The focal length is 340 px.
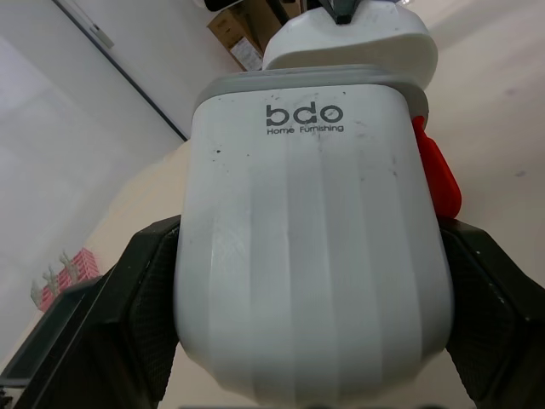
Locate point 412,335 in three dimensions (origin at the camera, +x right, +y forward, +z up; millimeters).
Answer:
(26, 62, -25)

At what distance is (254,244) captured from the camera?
0.223 ft

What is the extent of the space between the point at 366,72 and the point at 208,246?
62 millimetres

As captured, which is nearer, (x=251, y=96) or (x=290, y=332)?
(x=290, y=332)

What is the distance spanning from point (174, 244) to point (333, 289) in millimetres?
39

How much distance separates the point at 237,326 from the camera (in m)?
0.063

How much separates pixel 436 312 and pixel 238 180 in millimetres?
49

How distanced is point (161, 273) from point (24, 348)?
51.8 centimetres

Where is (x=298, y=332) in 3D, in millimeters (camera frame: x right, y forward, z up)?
(4, 61, -23)

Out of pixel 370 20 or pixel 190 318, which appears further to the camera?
pixel 370 20

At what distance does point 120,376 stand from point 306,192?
0.050 metres

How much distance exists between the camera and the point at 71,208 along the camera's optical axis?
0.789 metres

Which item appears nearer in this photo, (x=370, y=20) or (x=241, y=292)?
(x=241, y=292)

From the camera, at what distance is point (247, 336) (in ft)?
0.205

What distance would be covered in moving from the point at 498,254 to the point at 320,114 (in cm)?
4.9

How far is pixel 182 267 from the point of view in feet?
0.235

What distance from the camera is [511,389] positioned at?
6.0 centimetres

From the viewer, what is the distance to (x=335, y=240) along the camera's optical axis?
6.7 centimetres

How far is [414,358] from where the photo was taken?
0.063 metres

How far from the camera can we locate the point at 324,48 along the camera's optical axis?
0.111 metres

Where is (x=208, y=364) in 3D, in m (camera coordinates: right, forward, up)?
(-0.013, 0.066, -0.032)
